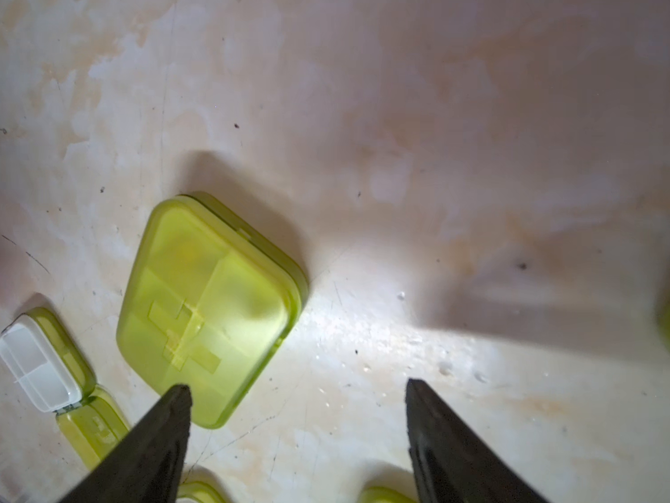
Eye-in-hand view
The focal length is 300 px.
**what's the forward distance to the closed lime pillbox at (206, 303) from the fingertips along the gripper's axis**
3.4 centimetres

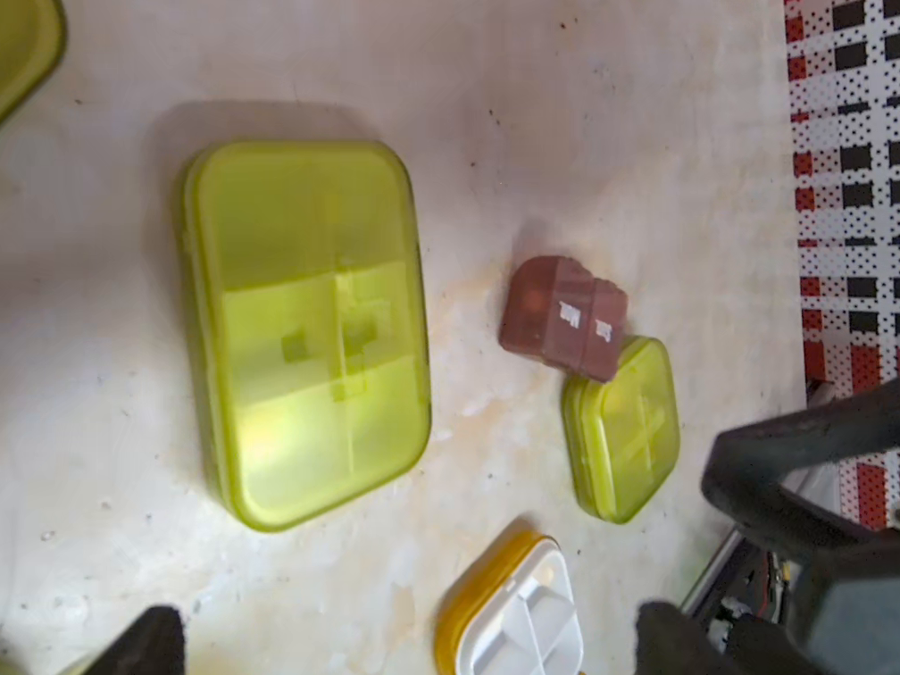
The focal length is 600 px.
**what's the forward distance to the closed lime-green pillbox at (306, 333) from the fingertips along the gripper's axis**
7.6 centimetres

